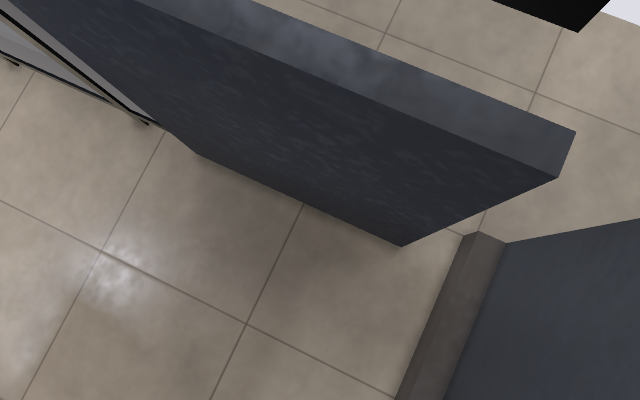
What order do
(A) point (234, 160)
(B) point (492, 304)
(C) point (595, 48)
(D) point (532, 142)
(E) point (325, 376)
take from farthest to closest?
(C) point (595, 48)
(E) point (325, 376)
(A) point (234, 160)
(B) point (492, 304)
(D) point (532, 142)

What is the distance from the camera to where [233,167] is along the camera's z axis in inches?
60.15

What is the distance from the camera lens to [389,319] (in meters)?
1.514

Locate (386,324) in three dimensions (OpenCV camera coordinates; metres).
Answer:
(0.229, 0.428, 1.512)

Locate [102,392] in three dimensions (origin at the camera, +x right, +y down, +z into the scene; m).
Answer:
(-0.753, 0.667, 1.523)

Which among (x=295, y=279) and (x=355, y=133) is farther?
(x=295, y=279)

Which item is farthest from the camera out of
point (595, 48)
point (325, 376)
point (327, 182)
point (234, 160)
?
point (595, 48)

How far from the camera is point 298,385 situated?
4.900ft

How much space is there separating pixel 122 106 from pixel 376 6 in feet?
3.323

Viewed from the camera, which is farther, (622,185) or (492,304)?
(622,185)

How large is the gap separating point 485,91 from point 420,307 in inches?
32.50

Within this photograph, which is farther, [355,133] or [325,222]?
[325,222]

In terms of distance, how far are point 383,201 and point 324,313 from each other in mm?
742

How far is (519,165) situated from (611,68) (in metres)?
1.543

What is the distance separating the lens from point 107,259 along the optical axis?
5.247 feet

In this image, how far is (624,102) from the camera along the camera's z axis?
159.6 cm

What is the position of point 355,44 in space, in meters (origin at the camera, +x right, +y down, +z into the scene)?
(0.037, -0.160, 0.452)

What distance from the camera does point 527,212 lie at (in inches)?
61.00

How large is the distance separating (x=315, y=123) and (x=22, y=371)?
1.575 meters

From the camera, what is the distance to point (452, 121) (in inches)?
17.07

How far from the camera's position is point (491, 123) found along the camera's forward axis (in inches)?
16.98

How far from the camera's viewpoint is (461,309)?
1.334 meters

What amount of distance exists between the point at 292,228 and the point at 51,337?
939 millimetres
